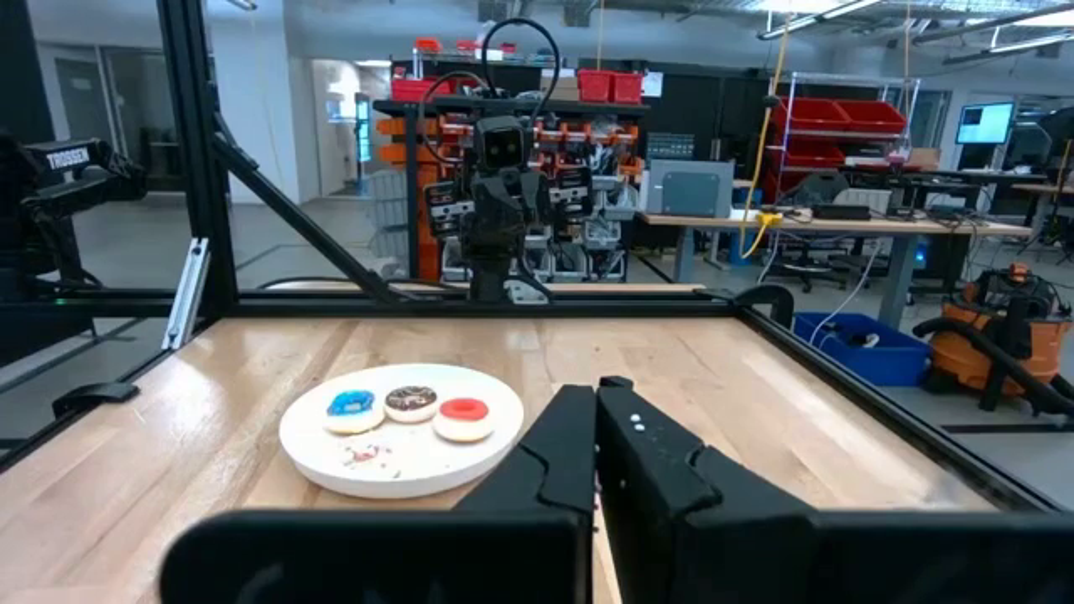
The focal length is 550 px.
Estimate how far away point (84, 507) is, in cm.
35.4
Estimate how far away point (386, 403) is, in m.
0.480
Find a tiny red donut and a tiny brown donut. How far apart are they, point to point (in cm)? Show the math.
Tiny red donut: at (467, 410), depth ≈ 46.2 cm
Tiny brown donut: at (408, 403), depth ≈ 48.1 cm
Offset in the image plane ≈ 5.5 cm
Depth offset = 48.1 - 46.2 = 1.9 cm
Total distance = √(offset in the image plane² + depth offset²) = √(5.5² + 1.9²) = 5.8 cm
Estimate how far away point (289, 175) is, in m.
4.093
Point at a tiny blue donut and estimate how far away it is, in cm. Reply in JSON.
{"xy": [353, 401], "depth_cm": 46.7}
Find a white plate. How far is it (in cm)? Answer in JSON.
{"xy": [423, 463], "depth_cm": 40.6}
